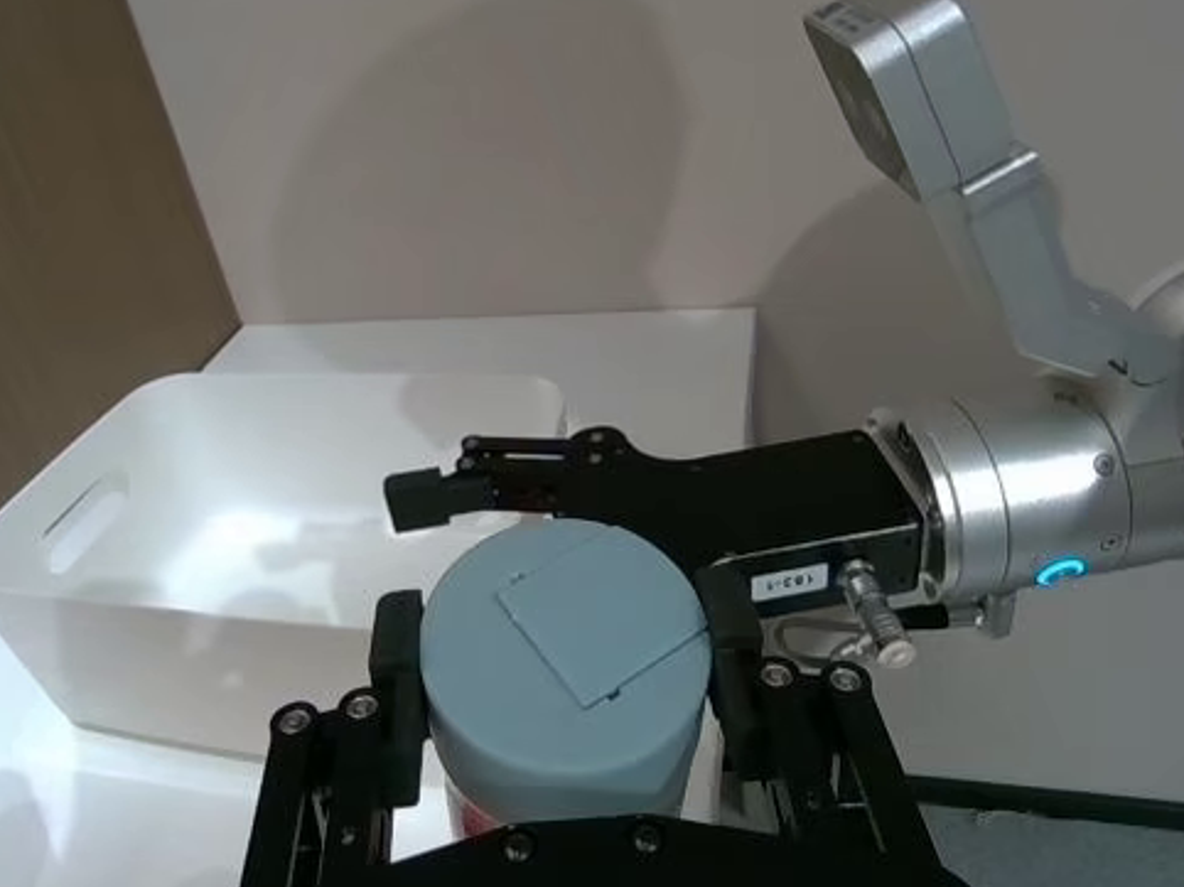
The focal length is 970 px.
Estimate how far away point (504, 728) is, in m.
0.159
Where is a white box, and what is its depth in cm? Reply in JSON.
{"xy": [187, 573], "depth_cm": 62.8}
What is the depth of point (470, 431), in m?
0.599
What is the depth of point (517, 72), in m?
0.741
